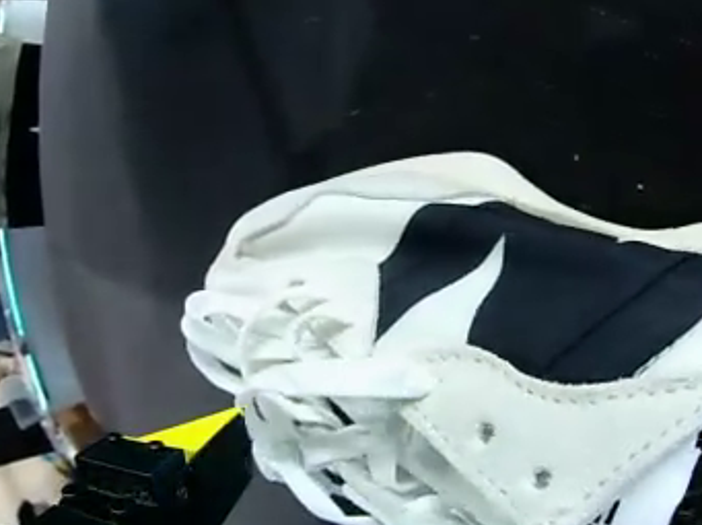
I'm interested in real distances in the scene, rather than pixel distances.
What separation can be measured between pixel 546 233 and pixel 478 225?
0.057 feet

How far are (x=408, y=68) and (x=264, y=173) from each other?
0.10m

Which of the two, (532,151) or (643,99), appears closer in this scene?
(643,99)

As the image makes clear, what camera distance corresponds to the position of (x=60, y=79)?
1.413 ft

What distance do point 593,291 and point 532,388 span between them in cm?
2.6

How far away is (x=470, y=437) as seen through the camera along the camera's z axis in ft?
0.23

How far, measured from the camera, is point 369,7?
17.2cm

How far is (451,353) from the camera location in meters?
0.08

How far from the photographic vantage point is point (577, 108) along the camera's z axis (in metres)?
0.13

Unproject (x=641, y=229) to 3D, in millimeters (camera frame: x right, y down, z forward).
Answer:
(102, -11, 129)

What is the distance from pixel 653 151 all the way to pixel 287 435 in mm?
146

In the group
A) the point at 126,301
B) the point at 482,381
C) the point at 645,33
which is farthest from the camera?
the point at 126,301

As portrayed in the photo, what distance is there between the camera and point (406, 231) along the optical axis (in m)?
0.12

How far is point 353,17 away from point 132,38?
0.23 meters

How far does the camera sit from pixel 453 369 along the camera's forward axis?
0.08 metres

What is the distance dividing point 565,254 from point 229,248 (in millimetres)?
142

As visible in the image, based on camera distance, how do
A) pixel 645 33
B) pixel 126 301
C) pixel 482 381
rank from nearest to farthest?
pixel 482 381 < pixel 645 33 < pixel 126 301

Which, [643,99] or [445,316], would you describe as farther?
[643,99]

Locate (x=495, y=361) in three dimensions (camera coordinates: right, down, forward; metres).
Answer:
(0.025, 0.018, 0.073)

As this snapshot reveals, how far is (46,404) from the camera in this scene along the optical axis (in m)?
0.97

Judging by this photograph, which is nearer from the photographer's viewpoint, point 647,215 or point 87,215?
point 647,215

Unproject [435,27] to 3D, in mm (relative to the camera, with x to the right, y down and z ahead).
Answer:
(32, -96, 157)

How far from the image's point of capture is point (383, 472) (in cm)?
8.5
